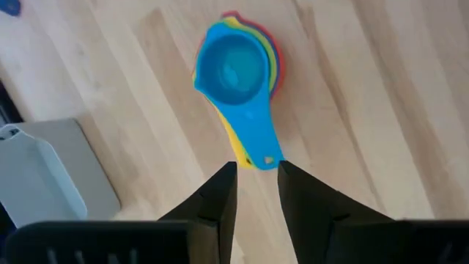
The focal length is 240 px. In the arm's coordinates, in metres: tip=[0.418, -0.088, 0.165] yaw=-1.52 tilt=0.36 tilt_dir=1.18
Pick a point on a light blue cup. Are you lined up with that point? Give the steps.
Light blue cup: pixel (234, 69)
Where the gripper would land: (294, 123)
Offset right in the image ≈ -0.050 m
Offset up in the image ≈ 0.056 m
Image right, in the arm's axes = (cos(yaw), sin(yaw)) = (cos(-1.52), sin(-1.52)) = (0.051, -0.999)
Image up, in the arm's axes = (-sin(yaw), cos(yaw)) = (0.999, 0.051)
Move = offset right · image right + offset up · image up = -0.050 · (0.051, -0.999) + 0.056 · (0.999, 0.051) = (0.053, 0.053) m
Target = tip + move = (0.418, -0.088) + (0.053, 0.053) = (0.471, -0.035) m
Length of the move = √(0.053² + 0.053²) = 0.075 m
Lined up (within 0.02 m)? 0.075 ≥ 0.02, so no
